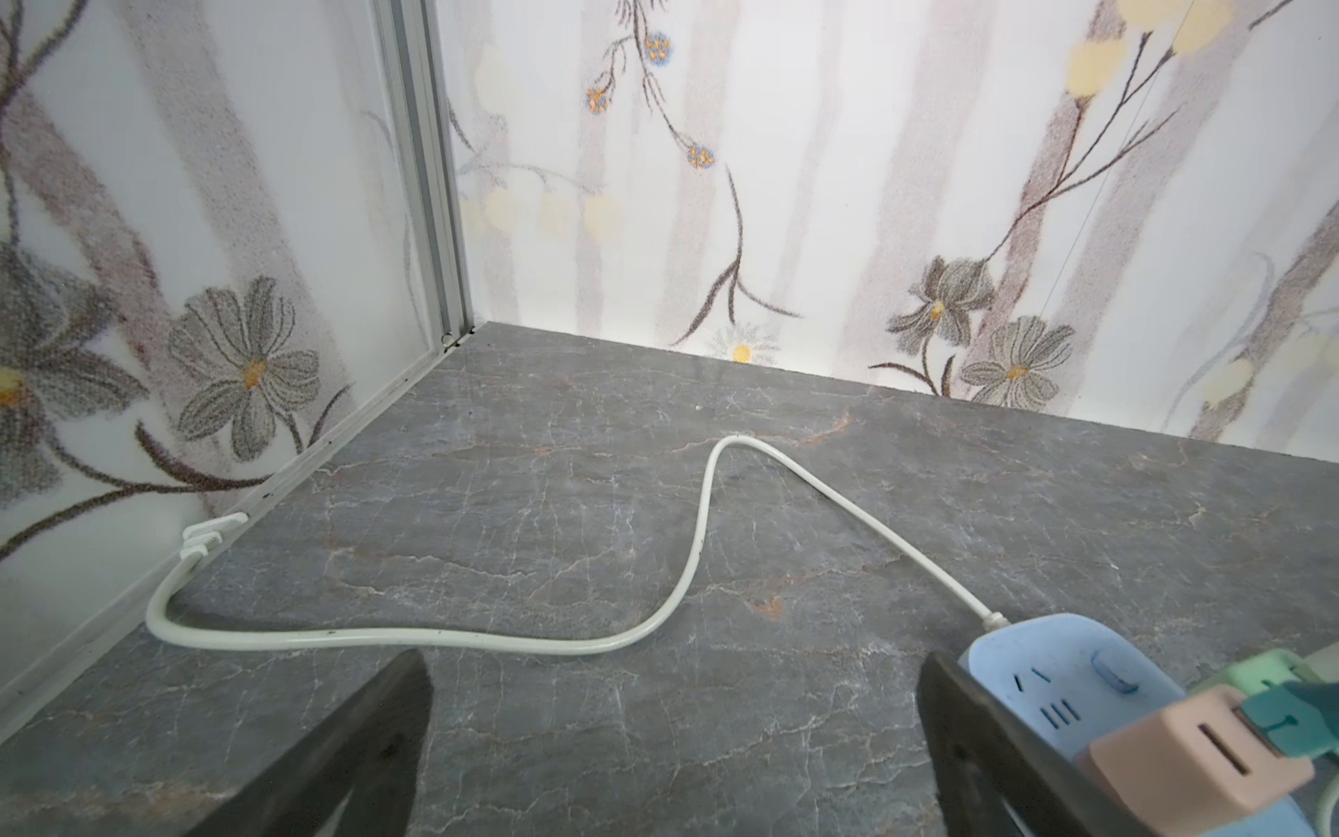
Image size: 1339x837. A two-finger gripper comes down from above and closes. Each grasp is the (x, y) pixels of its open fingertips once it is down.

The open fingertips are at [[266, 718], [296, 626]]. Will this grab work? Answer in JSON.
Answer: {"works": true}

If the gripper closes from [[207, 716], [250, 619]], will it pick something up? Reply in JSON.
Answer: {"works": true}

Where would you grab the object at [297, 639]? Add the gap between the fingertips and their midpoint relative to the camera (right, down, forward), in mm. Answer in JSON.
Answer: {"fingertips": [[248, 721], [284, 624]], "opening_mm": 37, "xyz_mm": [-163, 95, 184]}

